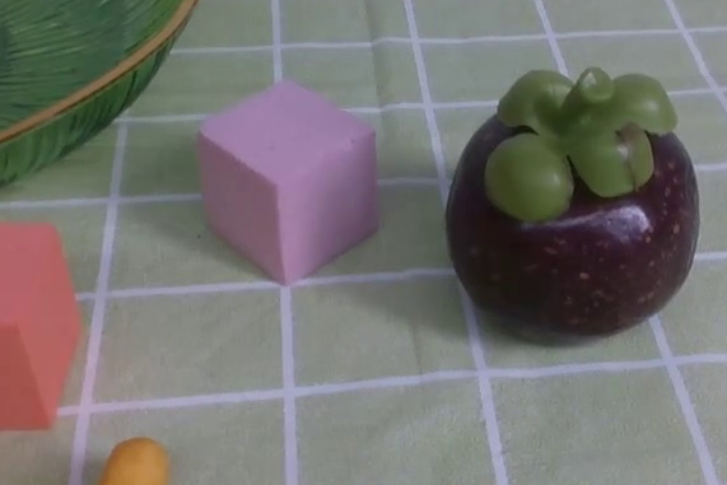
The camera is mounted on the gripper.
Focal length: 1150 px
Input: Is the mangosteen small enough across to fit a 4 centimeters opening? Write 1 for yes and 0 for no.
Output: 0
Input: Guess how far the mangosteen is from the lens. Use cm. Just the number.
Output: 26.3
